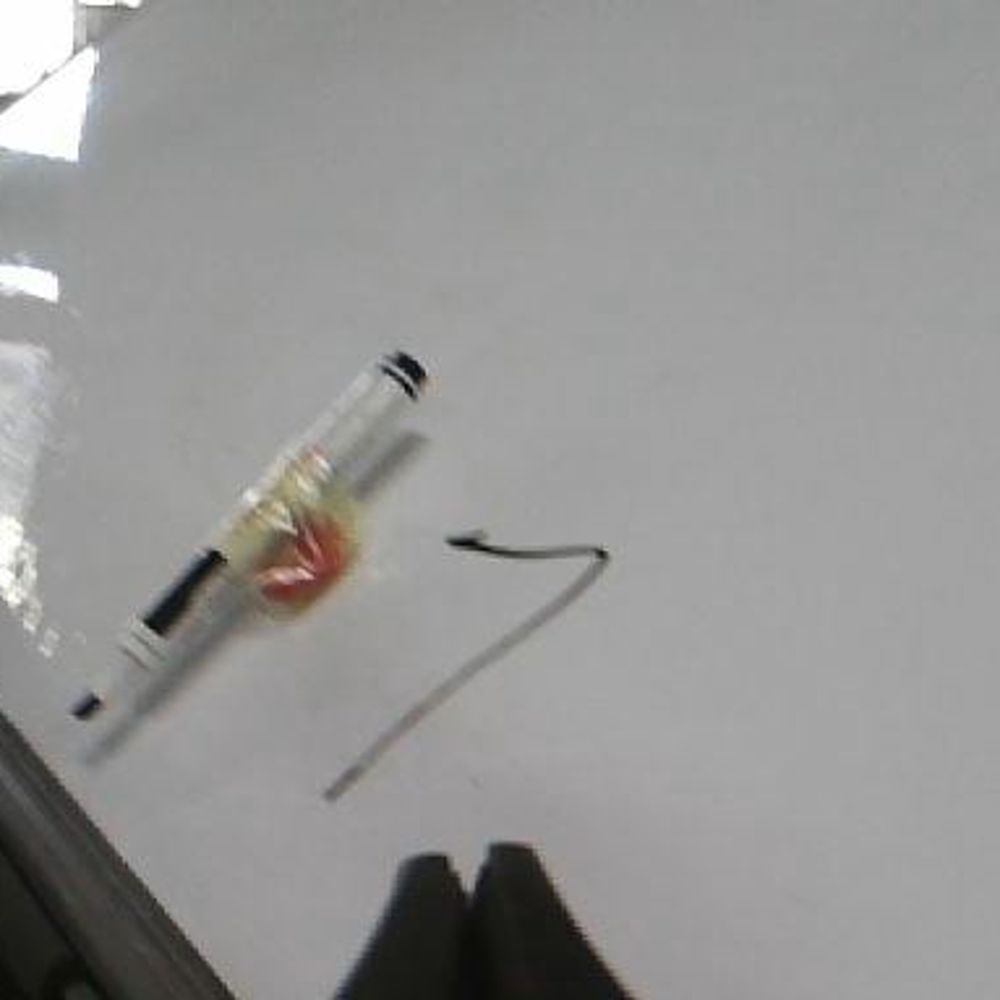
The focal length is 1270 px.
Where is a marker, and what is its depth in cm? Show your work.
Location: (280, 549)
Opposite edges: (225, 519), (310, 596)
Size in the image = √((310 - 225)² + (596 - 519)²) = 115 px
Real size ≈ 3.3 cm
Depth = focal length × real size / size in the image = 1270 × 3.3 / 115 = 36.4 cm
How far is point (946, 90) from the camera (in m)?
0.375
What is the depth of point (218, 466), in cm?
44.5
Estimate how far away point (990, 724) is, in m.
0.243
